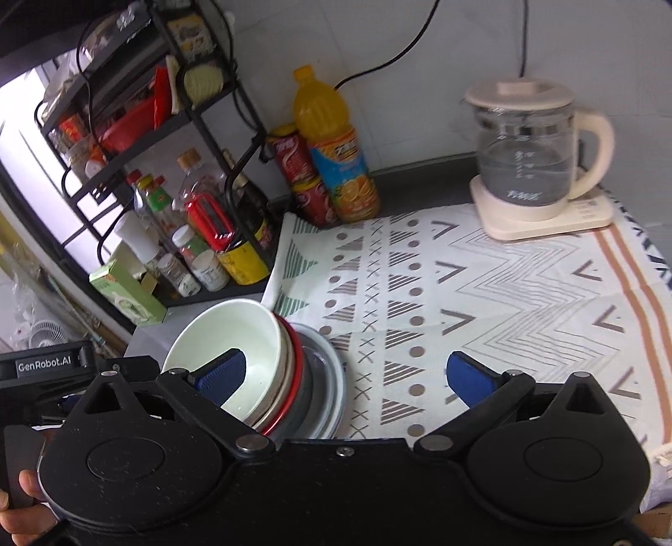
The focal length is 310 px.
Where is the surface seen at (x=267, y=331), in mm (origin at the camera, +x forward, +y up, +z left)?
(304, -56, 78)

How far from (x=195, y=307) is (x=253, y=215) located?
236 millimetres

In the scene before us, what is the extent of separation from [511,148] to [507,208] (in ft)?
0.312

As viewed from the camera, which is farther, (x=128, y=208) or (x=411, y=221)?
(x=128, y=208)

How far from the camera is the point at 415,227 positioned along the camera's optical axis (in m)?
0.488

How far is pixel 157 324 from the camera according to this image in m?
0.575

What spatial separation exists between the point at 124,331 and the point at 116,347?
0.413 ft

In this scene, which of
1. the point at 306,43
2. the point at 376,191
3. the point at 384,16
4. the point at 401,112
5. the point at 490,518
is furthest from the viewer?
the point at 376,191

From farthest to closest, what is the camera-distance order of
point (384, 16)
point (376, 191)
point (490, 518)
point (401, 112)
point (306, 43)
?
point (376, 191), point (401, 112), point (306, 43), point (384, 16), point (490, 518)

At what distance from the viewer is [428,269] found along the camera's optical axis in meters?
0.426

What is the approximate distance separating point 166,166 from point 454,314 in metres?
0.611

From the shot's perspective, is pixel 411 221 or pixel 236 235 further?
pixel 411 221

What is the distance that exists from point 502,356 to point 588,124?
31.8 cm

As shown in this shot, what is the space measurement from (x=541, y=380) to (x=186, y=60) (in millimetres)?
580

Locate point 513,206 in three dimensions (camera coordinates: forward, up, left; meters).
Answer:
(0.379, 0.095, -0.232)

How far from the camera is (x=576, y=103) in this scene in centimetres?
39.1

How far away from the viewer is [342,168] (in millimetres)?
468

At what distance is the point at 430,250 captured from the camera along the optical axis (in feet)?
1.466

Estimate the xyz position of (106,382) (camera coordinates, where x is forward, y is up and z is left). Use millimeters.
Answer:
(69, -32, 71)

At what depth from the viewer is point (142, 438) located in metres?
0.049

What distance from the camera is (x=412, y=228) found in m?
0.489

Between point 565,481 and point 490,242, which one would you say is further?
point 490,242

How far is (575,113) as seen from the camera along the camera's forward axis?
274 mm
